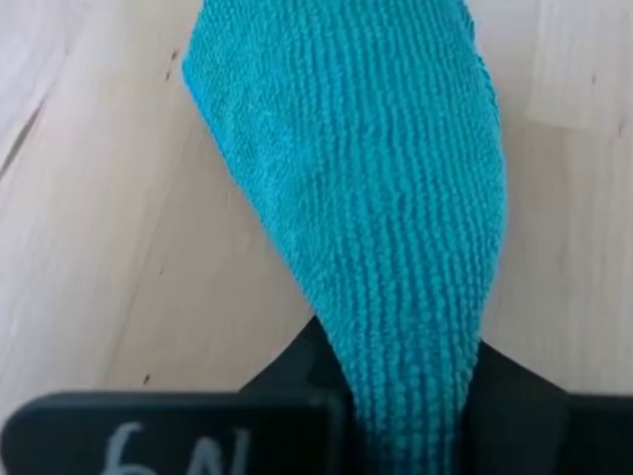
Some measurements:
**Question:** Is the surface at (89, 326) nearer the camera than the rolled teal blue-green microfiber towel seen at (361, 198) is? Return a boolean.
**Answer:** False

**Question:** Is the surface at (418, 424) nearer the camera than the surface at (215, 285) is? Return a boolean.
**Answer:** True

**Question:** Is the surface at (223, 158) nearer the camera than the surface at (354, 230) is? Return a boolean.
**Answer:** False

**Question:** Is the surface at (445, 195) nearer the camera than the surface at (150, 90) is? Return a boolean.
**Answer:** True

